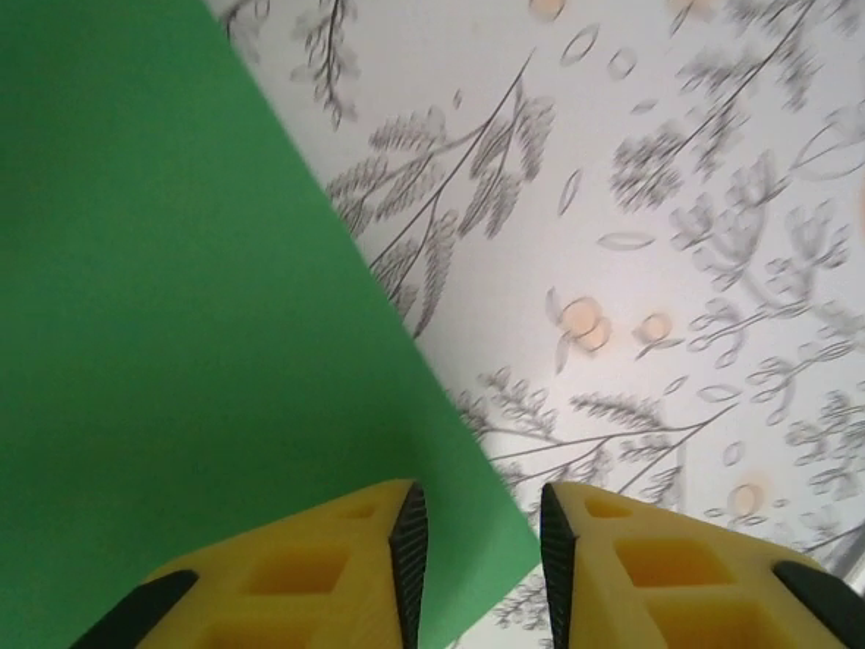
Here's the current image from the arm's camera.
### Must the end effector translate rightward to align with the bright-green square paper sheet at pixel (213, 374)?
No

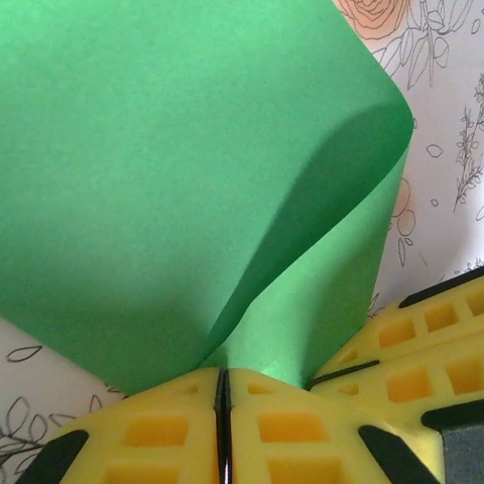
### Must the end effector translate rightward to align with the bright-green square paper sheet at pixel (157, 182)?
No

